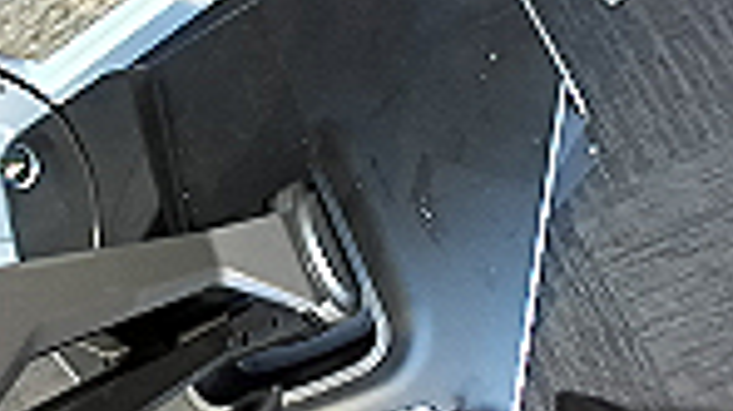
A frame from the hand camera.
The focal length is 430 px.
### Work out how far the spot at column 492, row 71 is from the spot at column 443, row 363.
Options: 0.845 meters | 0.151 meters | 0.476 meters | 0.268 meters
0.268 meters

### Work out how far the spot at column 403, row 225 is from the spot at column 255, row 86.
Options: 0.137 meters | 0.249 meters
0.249 meters

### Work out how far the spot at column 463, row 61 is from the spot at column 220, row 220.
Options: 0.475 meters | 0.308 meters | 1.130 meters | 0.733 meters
0.308 meters

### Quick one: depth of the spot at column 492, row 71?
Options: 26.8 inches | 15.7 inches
15.7 inches

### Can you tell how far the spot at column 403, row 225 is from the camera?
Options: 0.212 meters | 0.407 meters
0.407 meters

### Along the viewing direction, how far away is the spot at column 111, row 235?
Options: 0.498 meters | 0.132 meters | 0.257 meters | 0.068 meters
0.498 meters

